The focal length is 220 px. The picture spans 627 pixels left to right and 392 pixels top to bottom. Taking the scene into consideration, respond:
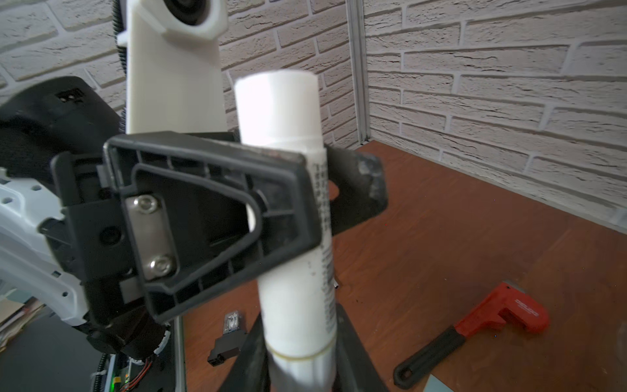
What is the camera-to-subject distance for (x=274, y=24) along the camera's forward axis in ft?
1.873

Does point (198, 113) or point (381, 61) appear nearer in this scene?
point (198, 113)

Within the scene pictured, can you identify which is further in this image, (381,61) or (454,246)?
(381,61)

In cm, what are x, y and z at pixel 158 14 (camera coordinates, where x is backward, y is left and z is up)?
(-8.7, 5.6, 6.6)

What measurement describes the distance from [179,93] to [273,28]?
583mm

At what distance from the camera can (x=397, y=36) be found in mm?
589

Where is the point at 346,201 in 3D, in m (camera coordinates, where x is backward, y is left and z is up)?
(-0.068, -0.014, -0.003)

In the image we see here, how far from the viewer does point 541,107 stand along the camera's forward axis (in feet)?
1.335

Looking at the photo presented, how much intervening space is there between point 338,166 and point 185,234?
0.059m

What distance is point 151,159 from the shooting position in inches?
2.73

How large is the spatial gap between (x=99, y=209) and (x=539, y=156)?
0.660 metres

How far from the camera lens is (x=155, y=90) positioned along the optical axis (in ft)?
0.336

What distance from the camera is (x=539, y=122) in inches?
16.45

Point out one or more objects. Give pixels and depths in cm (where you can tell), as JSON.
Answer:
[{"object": "printed glue stick", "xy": [281, 112], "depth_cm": 5.3}, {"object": "envelope", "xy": [438, 384]}, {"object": "black handle", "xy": [430, 357], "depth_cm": 28.9}]

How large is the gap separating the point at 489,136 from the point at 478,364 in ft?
1.442

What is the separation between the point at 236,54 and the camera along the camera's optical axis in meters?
0.557

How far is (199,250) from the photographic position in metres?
0.082

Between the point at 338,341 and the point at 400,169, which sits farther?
the point at 400,169
